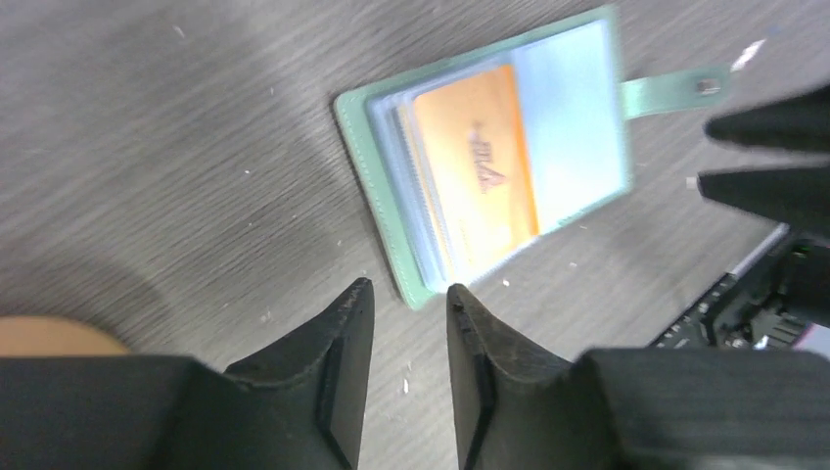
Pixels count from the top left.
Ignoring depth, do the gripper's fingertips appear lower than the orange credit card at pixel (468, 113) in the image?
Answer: yes
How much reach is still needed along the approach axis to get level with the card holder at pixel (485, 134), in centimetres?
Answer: 7.2 centimetres
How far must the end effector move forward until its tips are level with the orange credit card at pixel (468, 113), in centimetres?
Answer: 7.3 centimetres
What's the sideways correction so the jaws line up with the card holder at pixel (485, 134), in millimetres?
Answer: right: 34 millimetres
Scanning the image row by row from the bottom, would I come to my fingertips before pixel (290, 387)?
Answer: no
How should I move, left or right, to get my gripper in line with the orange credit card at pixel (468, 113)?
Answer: right
